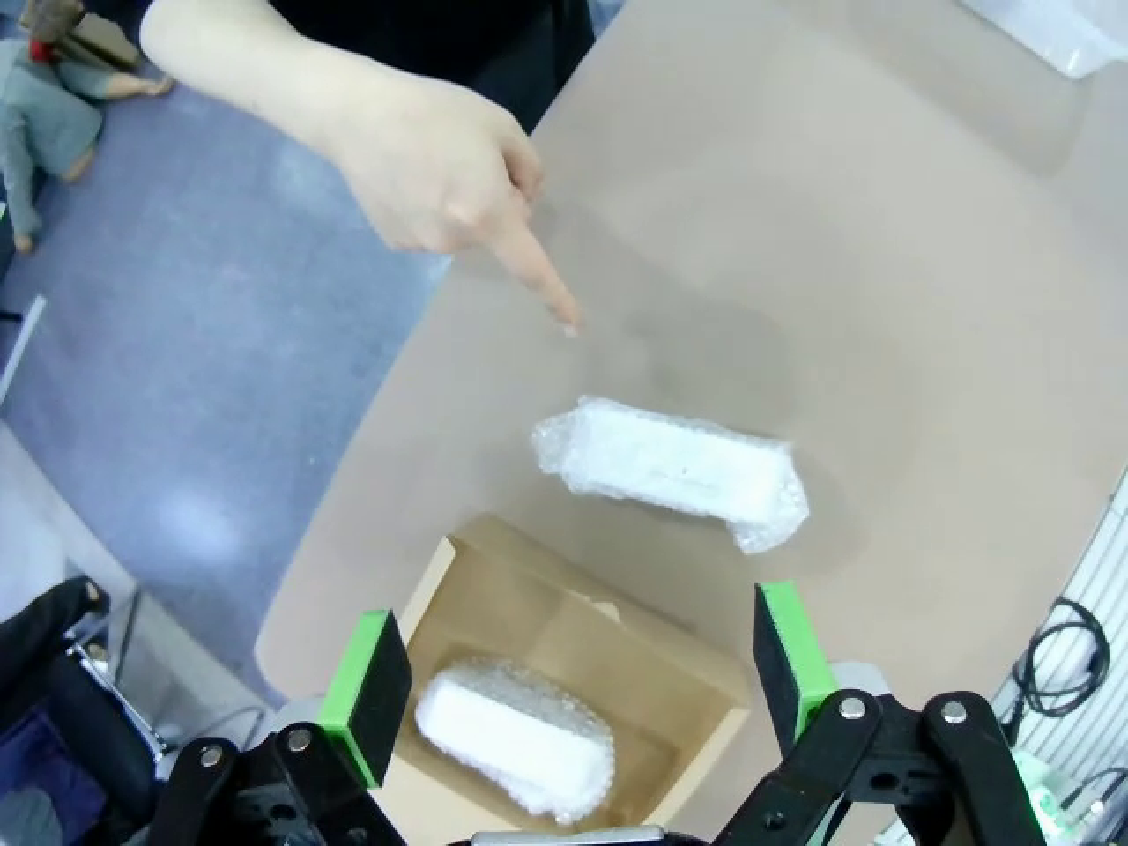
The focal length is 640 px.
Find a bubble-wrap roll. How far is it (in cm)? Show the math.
Location: (674, 473)
Opposite edges: (530, 439), (807, 508)
Span in the image = sqrt((807 - 530)**2 + (508 - 439)**2) = 285 px
Physical span ~ 18.4 cm
Distance = focal length * physical span / span in the image = 640 * 18.4 / 285 = 41.3 cm
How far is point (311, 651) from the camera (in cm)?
54.7
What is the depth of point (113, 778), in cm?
125.7
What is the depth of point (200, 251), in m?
1.597
